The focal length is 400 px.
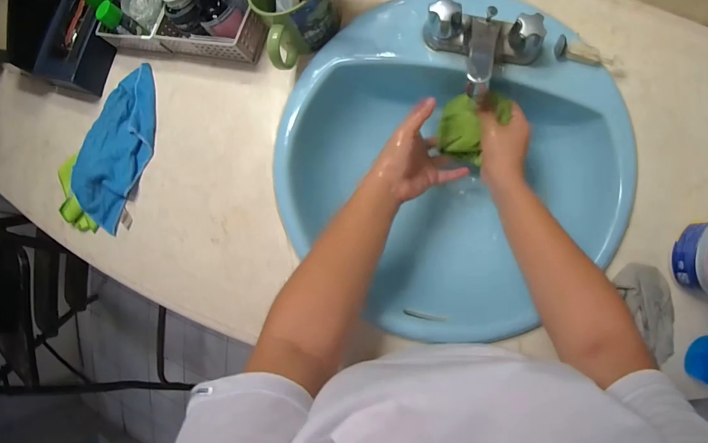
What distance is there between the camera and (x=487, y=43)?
14.81 inches

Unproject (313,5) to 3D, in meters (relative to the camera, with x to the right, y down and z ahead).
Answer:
(-0.060, -0.245, 0.413)

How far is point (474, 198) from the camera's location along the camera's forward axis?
558 millimetres

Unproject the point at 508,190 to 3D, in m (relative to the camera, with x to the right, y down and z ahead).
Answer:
(0.166, -0.031, 0.402)

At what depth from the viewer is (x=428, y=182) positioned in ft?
1.561

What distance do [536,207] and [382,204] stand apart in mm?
165

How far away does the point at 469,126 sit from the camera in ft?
1.469

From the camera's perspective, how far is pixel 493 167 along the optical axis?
0.414 meters

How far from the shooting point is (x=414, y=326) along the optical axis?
45.8 centimetres

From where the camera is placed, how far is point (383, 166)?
0.439 metres

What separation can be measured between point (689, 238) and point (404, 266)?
0.377 metres

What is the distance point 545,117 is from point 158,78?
61.5 centimetres

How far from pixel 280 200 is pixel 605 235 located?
41.0cm

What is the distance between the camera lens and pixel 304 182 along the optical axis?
0.498 metres

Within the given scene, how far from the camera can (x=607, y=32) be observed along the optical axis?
0.421 m

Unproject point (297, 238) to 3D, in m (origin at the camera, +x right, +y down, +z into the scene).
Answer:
(-0.072, 0.022, 0.495)
